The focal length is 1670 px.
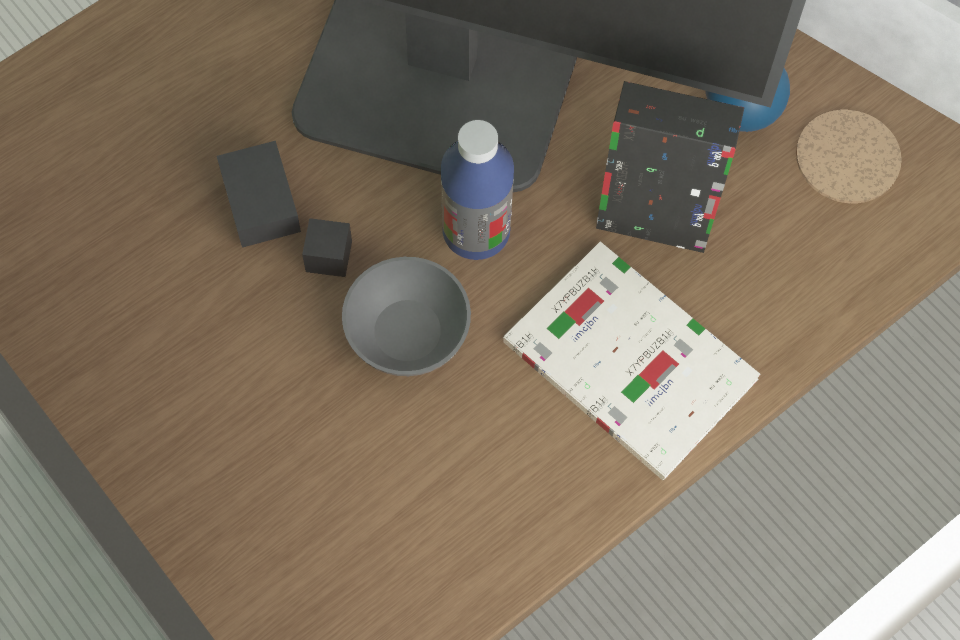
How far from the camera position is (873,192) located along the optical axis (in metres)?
1.407

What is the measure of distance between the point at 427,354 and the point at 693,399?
21.5 cm

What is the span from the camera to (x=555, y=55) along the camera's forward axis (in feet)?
4.761

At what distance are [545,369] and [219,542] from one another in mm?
289

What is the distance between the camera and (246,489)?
130.2 centimetres

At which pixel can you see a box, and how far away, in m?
(667,165), 1.272 m

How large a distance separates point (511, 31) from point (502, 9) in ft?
0.094

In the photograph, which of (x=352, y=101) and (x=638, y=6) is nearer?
(x=638, y=6)

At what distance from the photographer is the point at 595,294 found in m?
1.359

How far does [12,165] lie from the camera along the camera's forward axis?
1414 millimetres

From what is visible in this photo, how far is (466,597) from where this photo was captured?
4.165ft

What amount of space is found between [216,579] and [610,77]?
1.794ft

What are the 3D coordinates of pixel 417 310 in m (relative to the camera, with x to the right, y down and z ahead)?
(-0.051, -0.008, 1.360)

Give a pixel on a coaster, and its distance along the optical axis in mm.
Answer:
(848, 156), 1421 mm

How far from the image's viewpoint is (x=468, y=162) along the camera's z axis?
1.265m

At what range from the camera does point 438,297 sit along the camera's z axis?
1.356 metres

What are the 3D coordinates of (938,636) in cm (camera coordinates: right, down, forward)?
(52.8, 36.5, 192.5)

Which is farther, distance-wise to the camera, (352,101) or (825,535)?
(825,535)

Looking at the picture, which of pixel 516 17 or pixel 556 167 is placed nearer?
pixel 516 17
